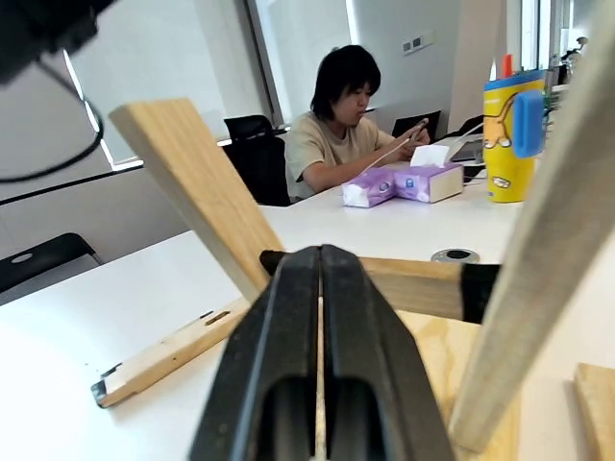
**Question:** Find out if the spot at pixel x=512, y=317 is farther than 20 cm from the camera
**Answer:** Nope

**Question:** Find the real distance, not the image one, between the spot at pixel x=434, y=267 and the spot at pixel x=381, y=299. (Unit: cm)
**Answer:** 4.7 cm

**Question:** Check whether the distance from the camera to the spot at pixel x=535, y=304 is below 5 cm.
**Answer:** Nope

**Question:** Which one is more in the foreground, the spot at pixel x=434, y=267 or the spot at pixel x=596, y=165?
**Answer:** The spot at pixel x=596, y=165

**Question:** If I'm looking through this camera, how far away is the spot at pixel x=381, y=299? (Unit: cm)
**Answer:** 7.1 cm

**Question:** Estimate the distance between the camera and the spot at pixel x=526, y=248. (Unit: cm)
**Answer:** 8.0 cm

